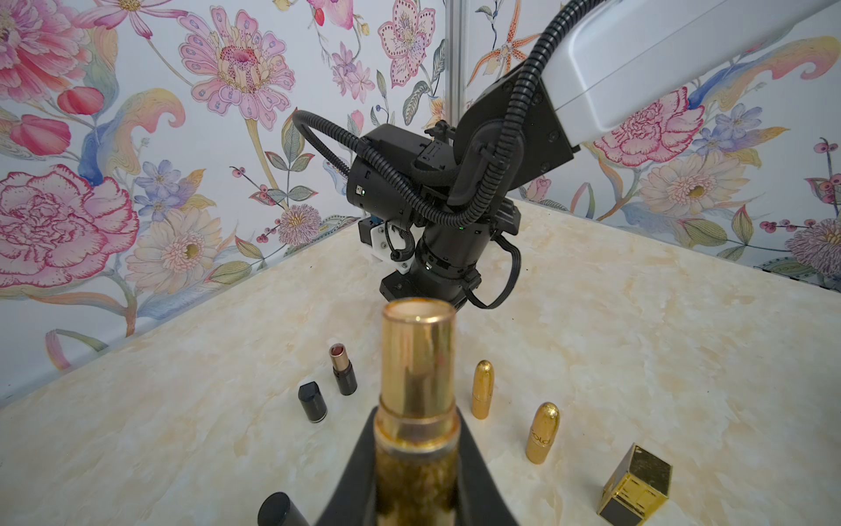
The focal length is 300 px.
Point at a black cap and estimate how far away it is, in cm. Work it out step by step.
Location: (311, 397)
Endpoints: (305, 384), (320, 420)
Span in the image = sqrt((320 - 305)^2 + (420 - 384)^2) = 39 px
True span: about 4.2 cm
Distance from the camera = focal length * true span / span in the image = 300 * 4.2 / 39 = 32.3 cm
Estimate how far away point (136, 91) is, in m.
0.368
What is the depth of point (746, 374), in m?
0.324
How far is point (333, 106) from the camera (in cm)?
56.0
